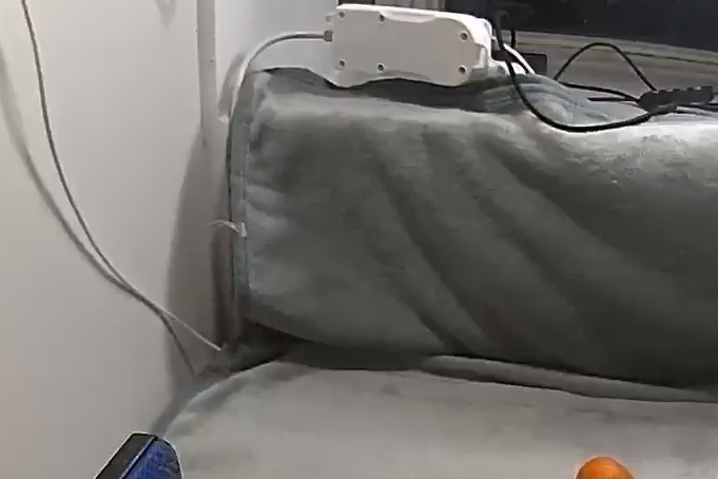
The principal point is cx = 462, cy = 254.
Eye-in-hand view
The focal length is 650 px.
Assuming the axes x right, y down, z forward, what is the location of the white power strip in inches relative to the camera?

-2.3, -6.1, 18.5

